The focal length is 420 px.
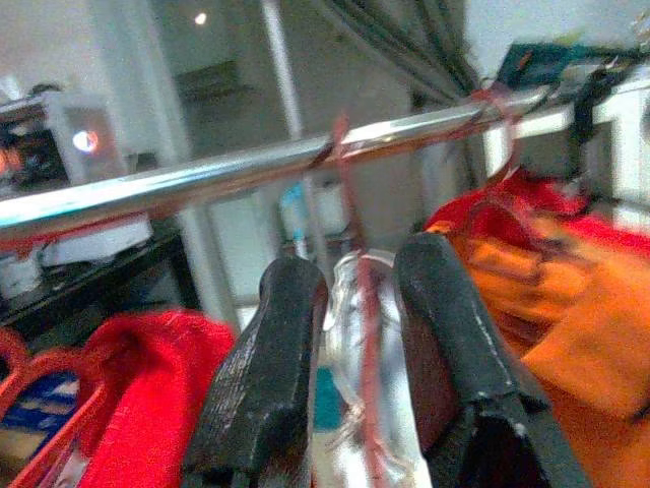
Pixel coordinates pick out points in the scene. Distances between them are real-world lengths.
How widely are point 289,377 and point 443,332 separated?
2.7 cm

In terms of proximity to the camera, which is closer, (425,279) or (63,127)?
(425,279)

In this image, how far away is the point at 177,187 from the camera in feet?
0.728

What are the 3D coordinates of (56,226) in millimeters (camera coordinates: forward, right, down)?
(193, -126, -9)

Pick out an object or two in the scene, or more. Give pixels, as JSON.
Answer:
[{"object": "red hanger", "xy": [350, 203]}]

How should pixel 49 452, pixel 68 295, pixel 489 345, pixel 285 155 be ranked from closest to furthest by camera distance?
pixel 489 345 < pixel 49 452 < pixel 285 155 < pixel 68 295

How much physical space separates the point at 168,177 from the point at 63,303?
0.884 metres

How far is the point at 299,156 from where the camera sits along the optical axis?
0.844 feet

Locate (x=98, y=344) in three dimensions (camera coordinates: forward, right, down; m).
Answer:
(0.238, -0.131, 0.057)

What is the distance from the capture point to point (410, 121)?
30.1 cm

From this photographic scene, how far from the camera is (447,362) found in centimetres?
6.6

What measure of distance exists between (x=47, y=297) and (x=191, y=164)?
0.878 m

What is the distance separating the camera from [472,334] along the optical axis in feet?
0.211

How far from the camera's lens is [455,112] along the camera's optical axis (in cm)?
31.9

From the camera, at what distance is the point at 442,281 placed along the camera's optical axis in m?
0.078

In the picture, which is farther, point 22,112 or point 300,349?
point 22,112

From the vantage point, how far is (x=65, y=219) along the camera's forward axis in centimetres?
19.4
